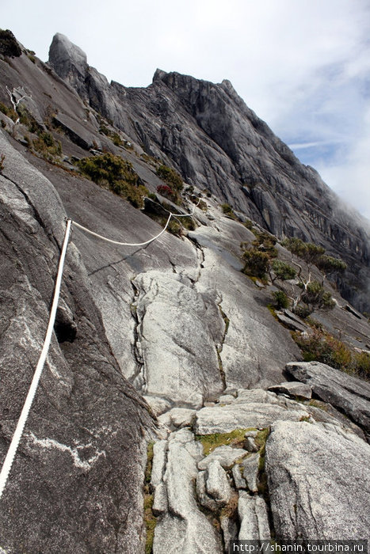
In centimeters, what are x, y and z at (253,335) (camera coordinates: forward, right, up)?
(1518, 366, -317)

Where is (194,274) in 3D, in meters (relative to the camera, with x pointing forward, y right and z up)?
(18.19, 0.61, 0.18)

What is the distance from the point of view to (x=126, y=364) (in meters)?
9.82

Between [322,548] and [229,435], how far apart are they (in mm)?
3245

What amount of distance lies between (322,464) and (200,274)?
1406 cm

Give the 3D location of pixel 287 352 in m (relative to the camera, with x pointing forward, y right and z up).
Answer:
(15.89, 5.80, -4.26)

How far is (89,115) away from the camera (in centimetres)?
5503

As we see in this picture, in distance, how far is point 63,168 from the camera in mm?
17328

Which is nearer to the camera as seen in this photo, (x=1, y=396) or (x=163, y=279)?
(x=1, y=396)

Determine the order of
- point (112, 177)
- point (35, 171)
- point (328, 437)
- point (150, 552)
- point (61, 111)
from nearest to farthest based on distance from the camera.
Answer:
point (150, 552) < point (328, 437) < point (35, 171) < point (112, 177) < point (61, 111)

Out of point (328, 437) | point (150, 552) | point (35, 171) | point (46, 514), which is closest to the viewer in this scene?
point (46, 514)

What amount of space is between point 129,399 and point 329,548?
13.7ft

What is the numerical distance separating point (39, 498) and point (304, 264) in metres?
48.7

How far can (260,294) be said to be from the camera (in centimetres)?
2162

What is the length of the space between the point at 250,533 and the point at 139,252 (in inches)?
524

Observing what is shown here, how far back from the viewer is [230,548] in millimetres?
4504

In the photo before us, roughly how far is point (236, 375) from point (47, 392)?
893cm

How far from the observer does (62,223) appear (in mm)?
7945

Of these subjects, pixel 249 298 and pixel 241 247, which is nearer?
pixel 249 298

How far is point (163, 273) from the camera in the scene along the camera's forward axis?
617 inches

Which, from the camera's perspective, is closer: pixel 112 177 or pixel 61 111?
pixel 112 177

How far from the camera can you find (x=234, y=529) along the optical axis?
4.71 m

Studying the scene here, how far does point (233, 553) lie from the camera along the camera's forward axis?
4.44 m
